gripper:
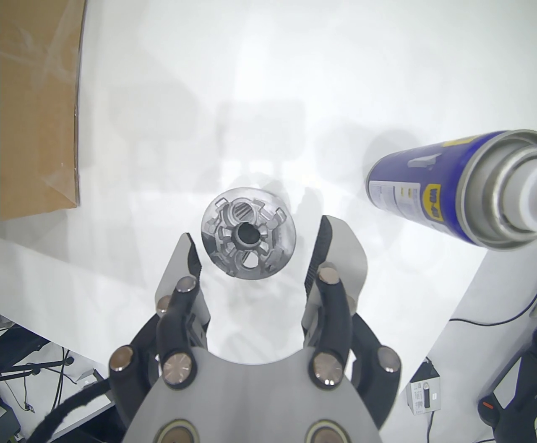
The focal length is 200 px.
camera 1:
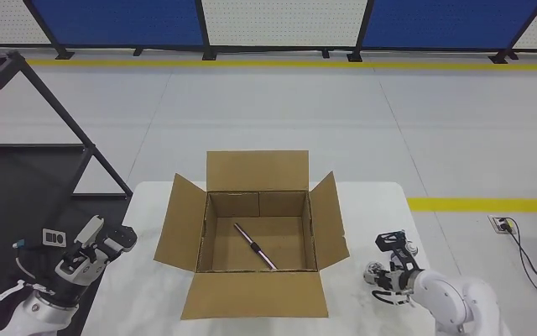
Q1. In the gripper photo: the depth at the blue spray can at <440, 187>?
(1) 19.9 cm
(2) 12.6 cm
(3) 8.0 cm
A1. (3) 8.0 cm

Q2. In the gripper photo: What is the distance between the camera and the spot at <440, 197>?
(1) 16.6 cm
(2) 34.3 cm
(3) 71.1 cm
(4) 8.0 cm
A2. (4) 8.0 cm

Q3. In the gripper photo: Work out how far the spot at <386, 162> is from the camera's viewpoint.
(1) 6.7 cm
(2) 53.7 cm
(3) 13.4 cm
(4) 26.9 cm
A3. (3) 13.4 cm

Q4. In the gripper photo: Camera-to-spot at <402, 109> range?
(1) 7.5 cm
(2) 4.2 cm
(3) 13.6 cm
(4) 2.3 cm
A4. (3) 13.6 cm

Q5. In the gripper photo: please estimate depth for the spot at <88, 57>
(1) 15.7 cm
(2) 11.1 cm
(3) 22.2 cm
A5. (1) 15.7 cm

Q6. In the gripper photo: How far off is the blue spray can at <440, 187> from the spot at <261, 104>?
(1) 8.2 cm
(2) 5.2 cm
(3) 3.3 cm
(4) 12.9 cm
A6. (4) 12.9 cm

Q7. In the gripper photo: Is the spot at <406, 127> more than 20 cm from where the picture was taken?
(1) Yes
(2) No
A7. (2) No

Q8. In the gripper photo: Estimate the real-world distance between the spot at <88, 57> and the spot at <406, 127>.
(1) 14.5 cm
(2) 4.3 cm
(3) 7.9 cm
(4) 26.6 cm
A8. (4) 26.6 cm

